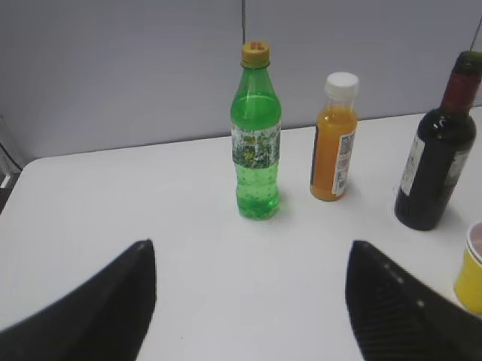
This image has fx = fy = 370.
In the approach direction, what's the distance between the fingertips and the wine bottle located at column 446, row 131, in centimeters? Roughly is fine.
27 centimeters
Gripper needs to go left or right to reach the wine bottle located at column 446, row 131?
right
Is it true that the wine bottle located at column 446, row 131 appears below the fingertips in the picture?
no
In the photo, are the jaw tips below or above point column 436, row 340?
above
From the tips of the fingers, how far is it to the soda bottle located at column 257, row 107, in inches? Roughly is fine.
11 inches
